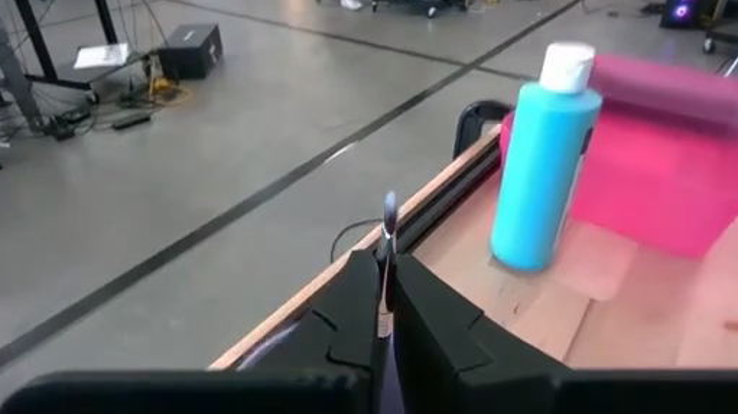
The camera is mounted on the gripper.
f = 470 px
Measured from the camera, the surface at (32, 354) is 1.3 m away.
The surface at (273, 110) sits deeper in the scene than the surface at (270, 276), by 1.0 m.
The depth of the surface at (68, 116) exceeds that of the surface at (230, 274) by 0.8 m.
